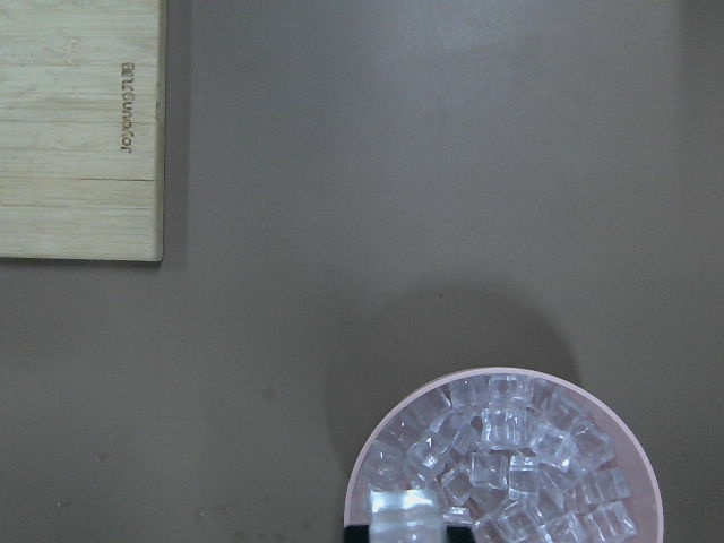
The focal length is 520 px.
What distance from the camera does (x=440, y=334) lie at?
42.2cm

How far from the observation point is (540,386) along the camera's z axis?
1.106ft

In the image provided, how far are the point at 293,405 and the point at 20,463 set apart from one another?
0.241 metres

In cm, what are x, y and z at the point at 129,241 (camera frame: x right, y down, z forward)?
(-18.7, -2.3, 41.9)

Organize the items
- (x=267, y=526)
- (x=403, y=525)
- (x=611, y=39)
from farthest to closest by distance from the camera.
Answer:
(x=267, y=526)
(x=611, y=39)
(x=403, y=525)

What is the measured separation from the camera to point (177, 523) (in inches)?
17.28

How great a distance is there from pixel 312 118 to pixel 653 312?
31.1 cm

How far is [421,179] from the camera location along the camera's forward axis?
16.48 inches

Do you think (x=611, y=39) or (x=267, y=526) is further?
(x=267, y=526)

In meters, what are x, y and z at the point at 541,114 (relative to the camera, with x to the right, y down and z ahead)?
(0.140, -0.122, 0.412)

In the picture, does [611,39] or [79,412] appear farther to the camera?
[79,412]

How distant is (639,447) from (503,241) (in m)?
0.173

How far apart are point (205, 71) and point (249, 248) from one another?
14.8cm

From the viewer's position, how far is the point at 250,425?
1.421 feet

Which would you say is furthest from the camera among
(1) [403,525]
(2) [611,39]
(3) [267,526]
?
(3) [267,526]

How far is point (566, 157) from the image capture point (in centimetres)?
41.2

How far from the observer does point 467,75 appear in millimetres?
414

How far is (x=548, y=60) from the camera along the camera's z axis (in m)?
0.410

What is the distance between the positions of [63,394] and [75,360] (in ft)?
0.101

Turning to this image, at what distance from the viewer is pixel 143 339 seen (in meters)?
0.435

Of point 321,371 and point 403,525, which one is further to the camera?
point 321,371

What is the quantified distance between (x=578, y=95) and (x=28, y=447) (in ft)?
1.765

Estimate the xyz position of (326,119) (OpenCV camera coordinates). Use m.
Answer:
(-0.030, -0.121, 0.421)
